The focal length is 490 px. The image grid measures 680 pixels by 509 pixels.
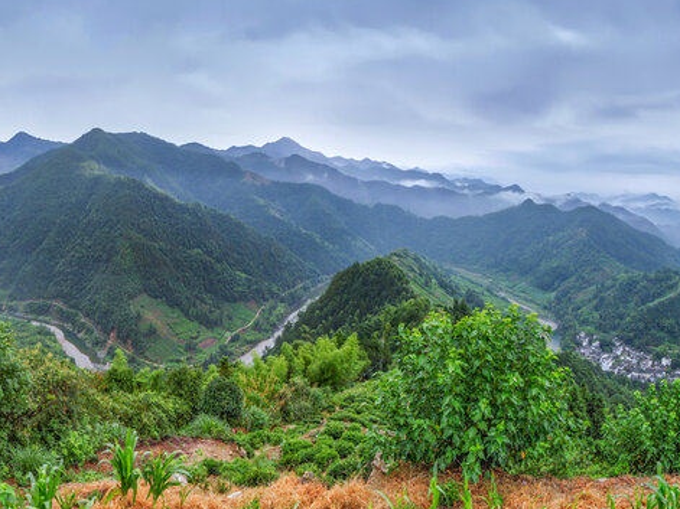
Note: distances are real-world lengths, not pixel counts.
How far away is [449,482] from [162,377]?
21982 millimetres

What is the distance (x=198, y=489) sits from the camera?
361 inches

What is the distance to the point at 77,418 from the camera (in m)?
16.0

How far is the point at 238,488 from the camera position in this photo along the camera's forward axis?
10.4 metres

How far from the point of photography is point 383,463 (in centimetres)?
916

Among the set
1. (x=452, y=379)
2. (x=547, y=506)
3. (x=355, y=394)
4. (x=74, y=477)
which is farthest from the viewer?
(x=355, y=394)

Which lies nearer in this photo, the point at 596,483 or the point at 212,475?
the point at 596,483

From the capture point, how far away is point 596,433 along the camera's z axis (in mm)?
44473

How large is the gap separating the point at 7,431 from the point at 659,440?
17.2 m

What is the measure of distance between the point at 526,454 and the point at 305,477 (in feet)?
14.7

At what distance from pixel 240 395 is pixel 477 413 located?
15.8 m

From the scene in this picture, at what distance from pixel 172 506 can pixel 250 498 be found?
1387 mm

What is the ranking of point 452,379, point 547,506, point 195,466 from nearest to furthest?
point 547,506 < point 452,379 < point 195,466

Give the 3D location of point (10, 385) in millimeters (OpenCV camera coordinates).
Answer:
(-8266, 3452, 14151)

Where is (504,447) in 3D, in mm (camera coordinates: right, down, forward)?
(2686, 3127, 7420)

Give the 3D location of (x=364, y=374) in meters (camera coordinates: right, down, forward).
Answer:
(2.91, 11.96, 47.88)

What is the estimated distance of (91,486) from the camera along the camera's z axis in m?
9.52

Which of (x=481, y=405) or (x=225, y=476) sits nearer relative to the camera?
(x=481, y=405)

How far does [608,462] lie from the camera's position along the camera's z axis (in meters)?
16.9

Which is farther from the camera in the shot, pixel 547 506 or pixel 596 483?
pixel 596 483

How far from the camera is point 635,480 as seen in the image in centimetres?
873

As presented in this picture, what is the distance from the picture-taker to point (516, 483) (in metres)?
8.08

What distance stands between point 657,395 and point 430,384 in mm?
9997
